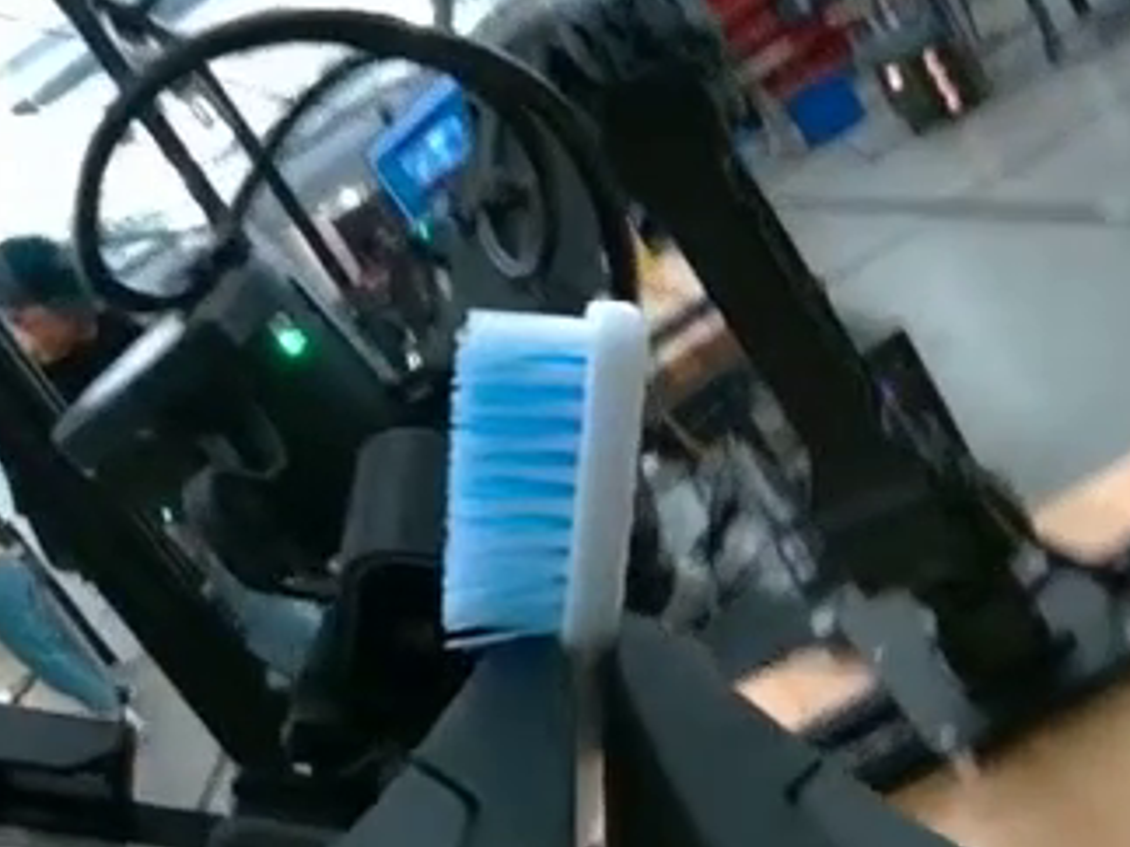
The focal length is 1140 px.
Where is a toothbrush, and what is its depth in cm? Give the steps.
Location: (547, 376)
Endpoints: (449, 469), (634, 480)
Size in pixels = √((634 - 449)² + (480 - 469)²) = 185 px
True size ≈ 1.6 cm
Distance from the camera = focal length × true size / size in pixels = 1140 × 1.6 / 185 = 9.9 cm
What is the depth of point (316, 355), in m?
0.270
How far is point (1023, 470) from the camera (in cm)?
265.3
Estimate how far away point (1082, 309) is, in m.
3.236
